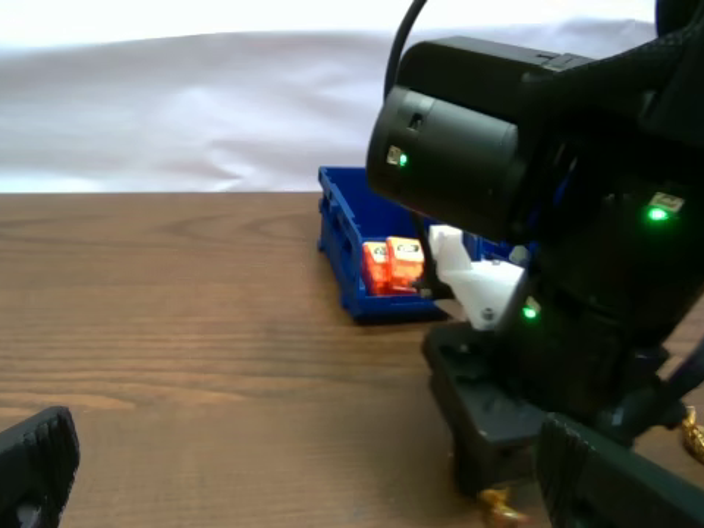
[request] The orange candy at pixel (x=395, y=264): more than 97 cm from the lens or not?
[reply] nope
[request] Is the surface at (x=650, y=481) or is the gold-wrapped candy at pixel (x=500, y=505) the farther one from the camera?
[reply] That would be the gold-wrapped candy at pixel (x=500, y=505).
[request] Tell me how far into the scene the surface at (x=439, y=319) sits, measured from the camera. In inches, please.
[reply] Around 16.5 in.
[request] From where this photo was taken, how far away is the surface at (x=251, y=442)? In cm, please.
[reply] Estimated at 28.7 cm.
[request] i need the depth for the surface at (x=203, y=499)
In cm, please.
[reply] 25.1 cm, roughly.
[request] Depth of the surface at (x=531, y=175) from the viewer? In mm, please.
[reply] About 167 mm.
